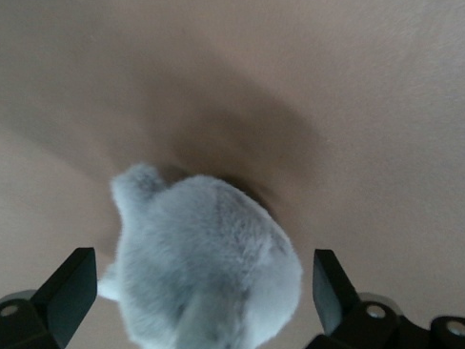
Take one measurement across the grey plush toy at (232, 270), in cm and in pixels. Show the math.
Actual span ~ 7.8 cm
Endpoints: (116, 256), (299, 279)
Apparent span = sqrt((299 - 116)**2 + (279 - 256)**2) = 184 px
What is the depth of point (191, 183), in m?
0.161
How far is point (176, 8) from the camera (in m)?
0.156
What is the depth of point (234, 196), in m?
0.159
